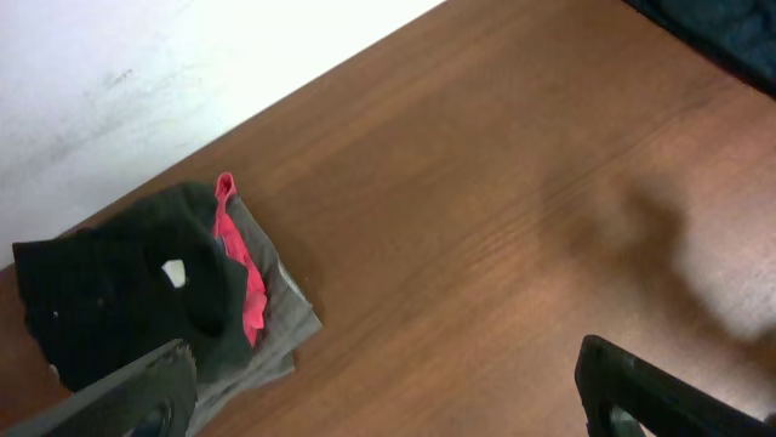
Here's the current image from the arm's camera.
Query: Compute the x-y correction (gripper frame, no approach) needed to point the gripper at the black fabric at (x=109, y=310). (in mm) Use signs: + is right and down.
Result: (-297, 196)
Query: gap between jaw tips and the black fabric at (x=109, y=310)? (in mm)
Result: 439
